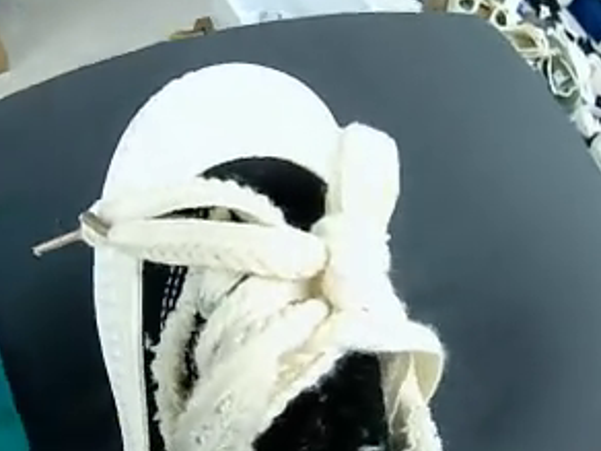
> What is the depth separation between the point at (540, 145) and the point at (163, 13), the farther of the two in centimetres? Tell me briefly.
99 centimetres farther.
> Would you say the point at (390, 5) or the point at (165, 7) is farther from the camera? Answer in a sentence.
The farther one is the point at (165, 7).
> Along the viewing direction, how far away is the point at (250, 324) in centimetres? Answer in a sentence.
I'd estimate 8 centimetres.
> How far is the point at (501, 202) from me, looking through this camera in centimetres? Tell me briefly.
Around 48 centimetres.
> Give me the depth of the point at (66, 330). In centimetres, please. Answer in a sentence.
I'd say 29 centimetres.
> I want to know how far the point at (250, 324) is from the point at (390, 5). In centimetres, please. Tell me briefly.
Approximately 143 centimetres.
